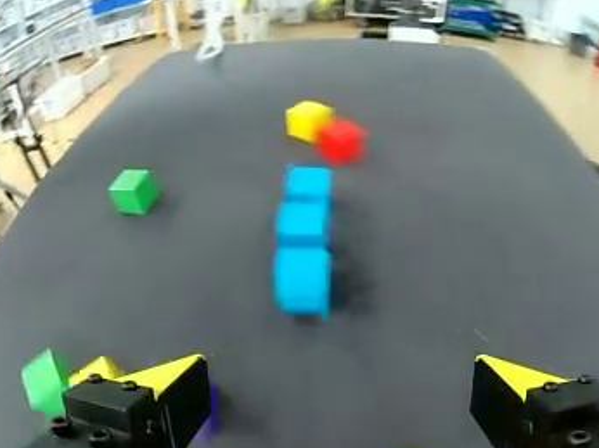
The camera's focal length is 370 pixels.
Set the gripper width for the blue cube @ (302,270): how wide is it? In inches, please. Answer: ~1.3 in
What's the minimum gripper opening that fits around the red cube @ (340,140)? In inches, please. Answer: ~1.8 in
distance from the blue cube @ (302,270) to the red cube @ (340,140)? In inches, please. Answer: ~6.2 in
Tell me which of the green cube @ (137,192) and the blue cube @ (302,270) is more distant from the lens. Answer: the green cube
